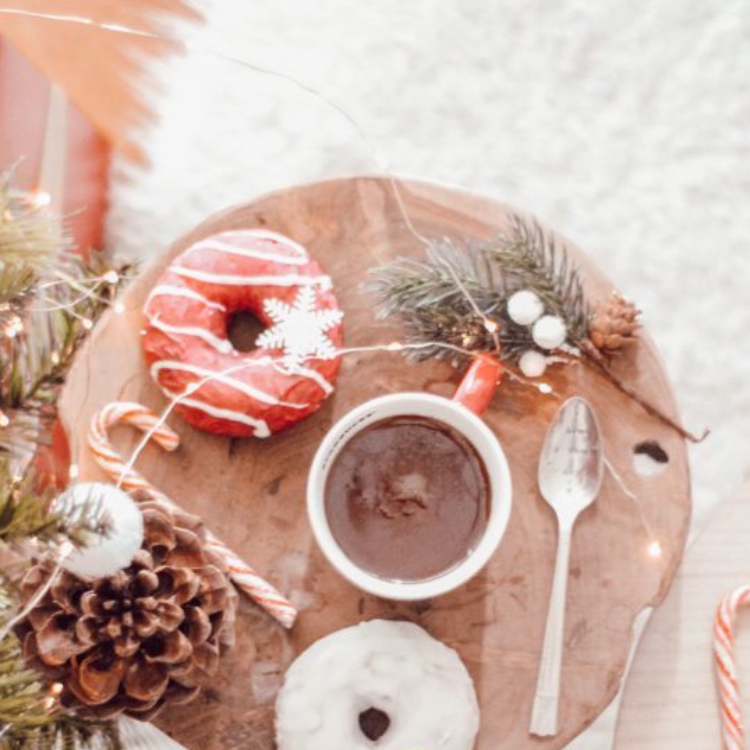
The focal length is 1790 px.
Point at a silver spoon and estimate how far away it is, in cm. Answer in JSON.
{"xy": [566, 502], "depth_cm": 86.1}
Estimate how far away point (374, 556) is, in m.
0.837
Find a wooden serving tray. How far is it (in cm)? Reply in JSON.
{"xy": [300, 569], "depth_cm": 86.5}
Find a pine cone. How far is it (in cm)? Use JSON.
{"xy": [135, 621], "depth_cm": 79.0}
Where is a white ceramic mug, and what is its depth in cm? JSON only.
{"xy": [457, 424], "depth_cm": 83.1}
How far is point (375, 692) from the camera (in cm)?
84.8
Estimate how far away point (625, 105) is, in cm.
114.9
